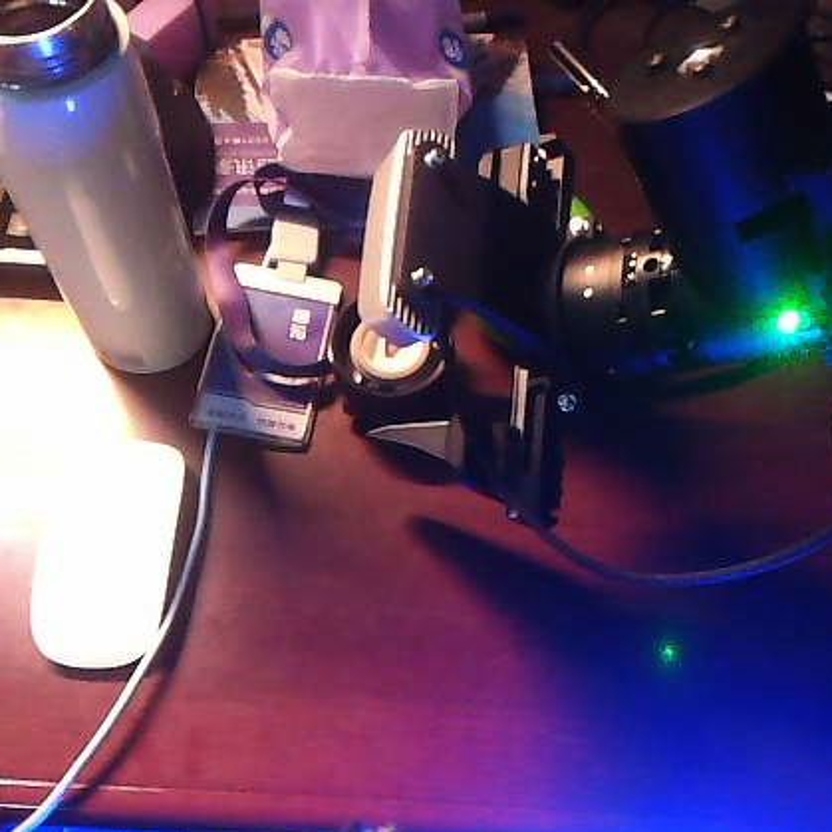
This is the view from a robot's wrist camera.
Question: Measure longest side of the white mouse near 102,564. Answer in a sentence.
Answer: I'd put the white mouse near 102,564 at 11 cm.

